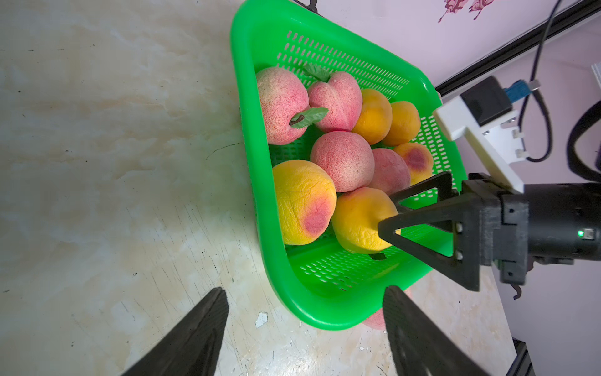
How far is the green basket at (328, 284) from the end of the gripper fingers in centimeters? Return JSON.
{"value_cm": 9.1}
